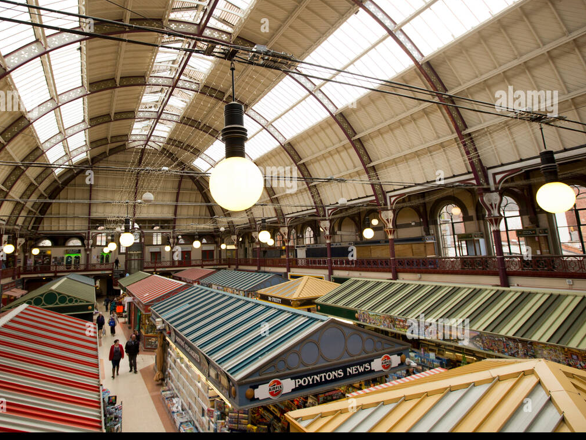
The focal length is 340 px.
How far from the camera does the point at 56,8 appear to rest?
11405 millimetres

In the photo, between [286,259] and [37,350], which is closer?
[37,350]

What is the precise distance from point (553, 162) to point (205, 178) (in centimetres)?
3198

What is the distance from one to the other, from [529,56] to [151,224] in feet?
118

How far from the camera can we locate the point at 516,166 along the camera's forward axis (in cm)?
1436

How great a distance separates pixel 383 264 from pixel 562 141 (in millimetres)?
9438

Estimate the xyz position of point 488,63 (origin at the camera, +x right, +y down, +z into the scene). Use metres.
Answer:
(7.50, -6.05, 13.39)

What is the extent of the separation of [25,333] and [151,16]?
43.5 feet

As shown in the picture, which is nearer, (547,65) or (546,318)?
(546,318)

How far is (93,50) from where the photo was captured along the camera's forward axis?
14.2 metres

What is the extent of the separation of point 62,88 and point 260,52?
676 inches

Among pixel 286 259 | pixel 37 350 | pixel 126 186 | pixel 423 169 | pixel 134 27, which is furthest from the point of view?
pixel 126 186

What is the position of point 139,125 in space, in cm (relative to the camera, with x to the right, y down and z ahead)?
(-1234, -759, 2563)

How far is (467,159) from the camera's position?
15615 mm

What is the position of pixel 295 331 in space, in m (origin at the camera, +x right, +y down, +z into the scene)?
(0.01, 1.97, 6.12)

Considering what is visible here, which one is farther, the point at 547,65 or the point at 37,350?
the point at 547,65

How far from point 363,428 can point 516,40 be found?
1407 cm

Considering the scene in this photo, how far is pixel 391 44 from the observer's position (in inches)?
571

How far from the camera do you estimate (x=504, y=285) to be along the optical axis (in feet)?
44.8

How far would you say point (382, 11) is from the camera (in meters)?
13.3

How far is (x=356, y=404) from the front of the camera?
4371mm

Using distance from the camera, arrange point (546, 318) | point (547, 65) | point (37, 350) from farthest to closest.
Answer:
1. point (547, 65)
2. point (546, 318)
3. point (37, 350)

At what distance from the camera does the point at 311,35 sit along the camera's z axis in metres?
15.5
